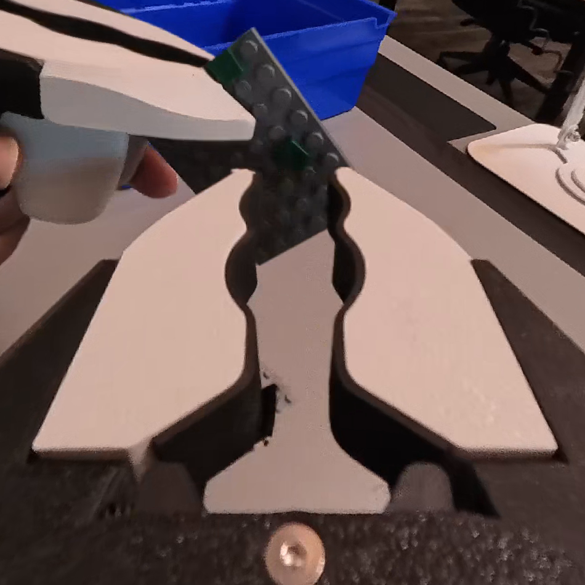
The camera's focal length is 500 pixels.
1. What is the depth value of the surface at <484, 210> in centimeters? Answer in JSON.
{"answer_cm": 41}
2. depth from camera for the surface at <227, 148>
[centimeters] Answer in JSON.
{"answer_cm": 15}
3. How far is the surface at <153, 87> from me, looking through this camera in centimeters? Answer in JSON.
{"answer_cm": 12}
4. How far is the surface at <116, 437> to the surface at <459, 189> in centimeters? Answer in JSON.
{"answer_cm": 41}
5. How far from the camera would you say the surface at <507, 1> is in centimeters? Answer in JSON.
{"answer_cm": 193}
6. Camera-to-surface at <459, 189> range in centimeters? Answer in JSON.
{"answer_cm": 42}
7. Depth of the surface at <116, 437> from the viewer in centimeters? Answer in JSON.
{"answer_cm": 7}
